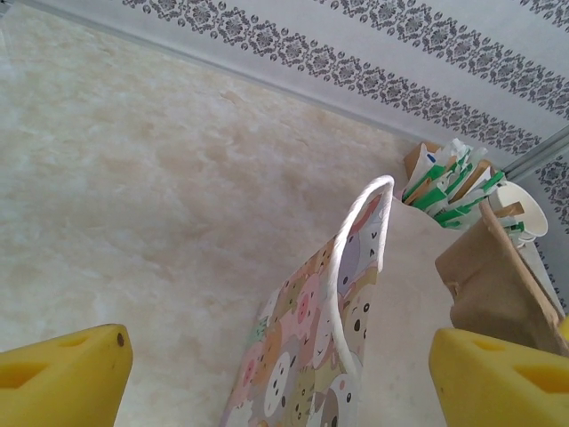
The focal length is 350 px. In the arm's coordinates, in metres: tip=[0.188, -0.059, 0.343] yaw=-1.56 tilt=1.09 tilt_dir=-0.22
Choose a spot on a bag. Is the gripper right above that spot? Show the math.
Bag: pixel (299, 378)
Going straight down, the gripper lands at: (144, 416)
Error right in the picture ≈ 0.083 m
Error up in the picture ≈ 0.017 m
Picture right, in the arm's axes = (cos(yaw), sin(yaw)) = (cos(-1.56), sin(-1.56)) = (0.011, -1.000)
Picture up, in the arm's axes = (-sin(yaw), cos(yaw)) = (1.000, 0.011)
Move = error right · picture right + error up · picture up = 0.083 · (0.011, -1.000) + 0.017 · (1.000, 0.011) = (0.018, -0.083) m
Target = tip + move = (0.188, -0.059) + (0.018, -0.083) = (0.206, -0.142) m
Length of the move = √(0.018² + (-0.083)²) = 0.085 m
Lined up (within 0.02 m)? 0.085 ≥ 0.02, so no
